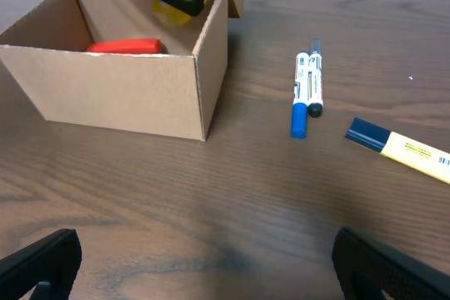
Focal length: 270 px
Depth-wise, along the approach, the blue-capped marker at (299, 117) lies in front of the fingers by 18.7 centimeters.
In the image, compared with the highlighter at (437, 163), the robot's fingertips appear lower.
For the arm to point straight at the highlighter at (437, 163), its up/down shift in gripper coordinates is 3.4 centimeters down.
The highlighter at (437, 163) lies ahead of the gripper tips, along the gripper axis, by 13.1 centimeters.
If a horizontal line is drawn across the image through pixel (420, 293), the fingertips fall above it.
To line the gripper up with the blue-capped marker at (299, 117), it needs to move 9.5 centimeters to the right.
